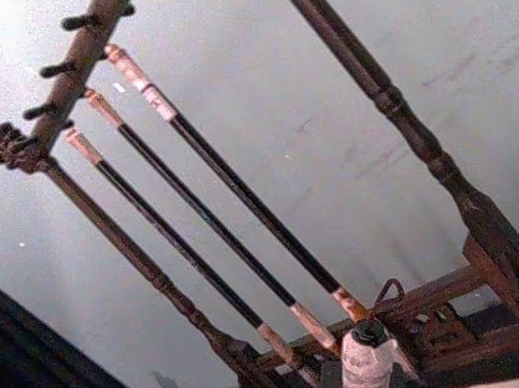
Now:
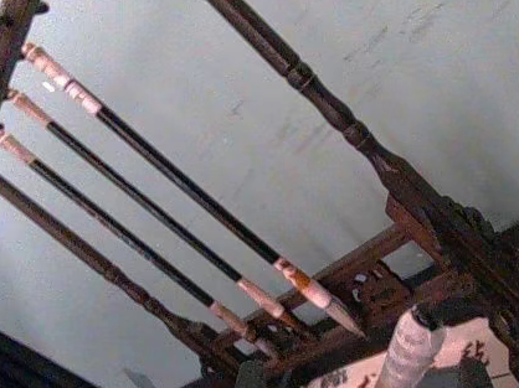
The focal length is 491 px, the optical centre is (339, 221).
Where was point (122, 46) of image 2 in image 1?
[197, 54]
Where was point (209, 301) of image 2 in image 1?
[257, 322]
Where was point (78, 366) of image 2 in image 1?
[110, 364]
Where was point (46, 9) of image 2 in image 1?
[132, 11]
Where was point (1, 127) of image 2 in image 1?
[72, 124]
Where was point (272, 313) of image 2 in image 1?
[322, 342]
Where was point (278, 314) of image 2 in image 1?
[328, 344]
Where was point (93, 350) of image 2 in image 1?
[127, 350]
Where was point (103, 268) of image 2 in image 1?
[152, 274]
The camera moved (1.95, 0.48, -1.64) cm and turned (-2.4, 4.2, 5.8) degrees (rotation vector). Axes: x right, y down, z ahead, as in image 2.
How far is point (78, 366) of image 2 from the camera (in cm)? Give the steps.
Same point in image 1: (110, 364)
Lens distortion: small
With the camera's turn undone = (110, 364) rotated by (2.4, -4.2, -5.8) degrees = (83, 371)
Disparity in x = 83 − 78 = 5 px, too small to triangulate
Estimated depth ≈ 86.5 cm
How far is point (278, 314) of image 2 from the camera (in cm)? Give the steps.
Same point in image 1: (328, 344)
Lens distortion: small
With the camera's turn undone = (328, 344) rotated by (2.4, -4.2, -5.8) degrees = (304, 325)
Disparity in x = 304 − 278 = 26 px
Pixels from centre = 304 − 339 = -35 px
Depth = (focal length × move right − pixels from centre × move ahead) ÷ disparity = (491 × 1.95 − (-35) × (-1.64)) ÷ 26 = (957.45 − 57.4) ÷ 26 = 900.05 ÷ 26 = 34.6 cm
